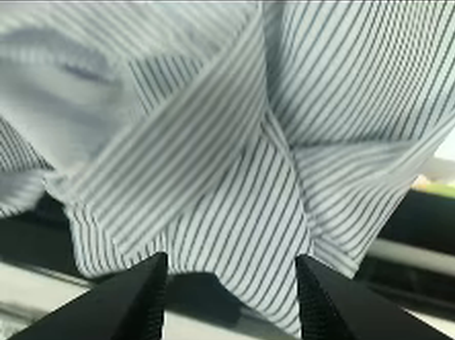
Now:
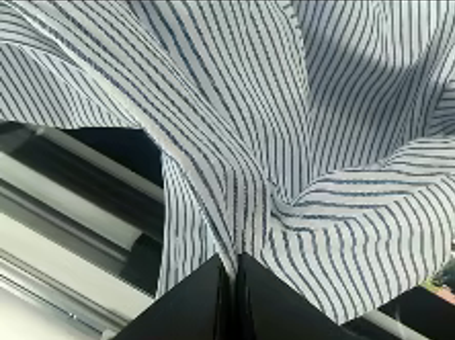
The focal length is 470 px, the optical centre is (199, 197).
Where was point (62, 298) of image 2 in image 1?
out of view
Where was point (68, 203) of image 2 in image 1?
out of view
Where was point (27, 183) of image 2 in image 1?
out of view
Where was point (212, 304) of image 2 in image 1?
on the gripper
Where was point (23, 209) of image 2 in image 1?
out of view
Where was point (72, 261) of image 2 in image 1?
out of view
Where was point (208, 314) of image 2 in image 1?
on the gripper
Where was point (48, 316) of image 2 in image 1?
out of view
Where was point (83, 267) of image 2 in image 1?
out of view
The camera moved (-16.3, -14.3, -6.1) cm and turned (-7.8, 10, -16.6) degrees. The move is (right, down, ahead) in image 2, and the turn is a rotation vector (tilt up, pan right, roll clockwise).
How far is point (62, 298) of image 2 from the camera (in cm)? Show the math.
Match in image 1: out of view, so can't triangulate
Estimated depth: about 39.6 cm
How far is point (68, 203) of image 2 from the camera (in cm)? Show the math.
Match in image 1: out of view, so can't triangulate
Estimated depth: about 36.7 cm
